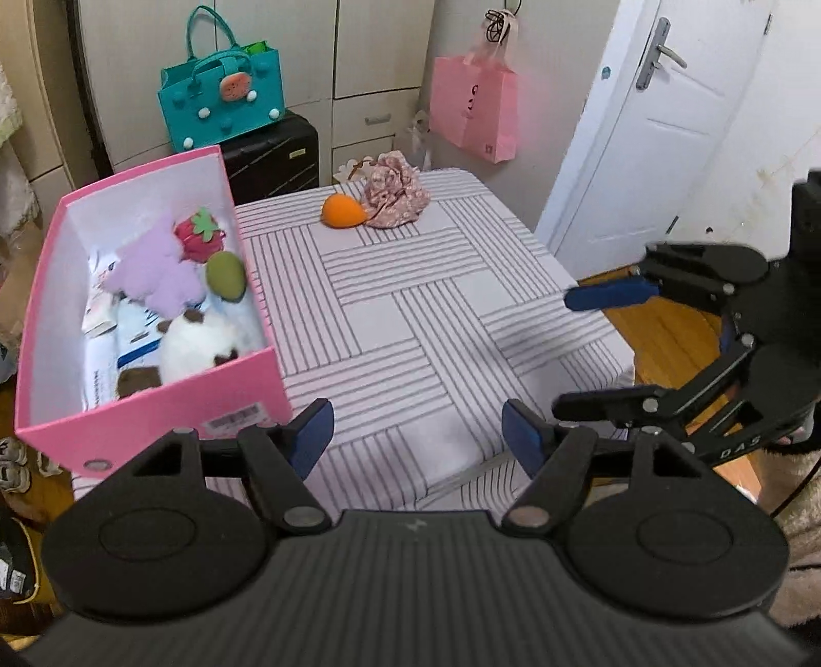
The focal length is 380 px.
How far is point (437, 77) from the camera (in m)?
0.985
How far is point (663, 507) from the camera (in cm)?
5.3
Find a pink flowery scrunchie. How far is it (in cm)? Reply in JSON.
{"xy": [396, 196], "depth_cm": 45.8}
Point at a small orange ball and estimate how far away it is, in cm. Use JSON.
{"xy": [343, 211], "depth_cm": 43.0}
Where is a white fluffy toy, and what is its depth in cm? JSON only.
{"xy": [198, 347], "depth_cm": 24.7}
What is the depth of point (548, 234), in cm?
107.3
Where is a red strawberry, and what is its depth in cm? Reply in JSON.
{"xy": [198, 239], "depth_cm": 36.1}
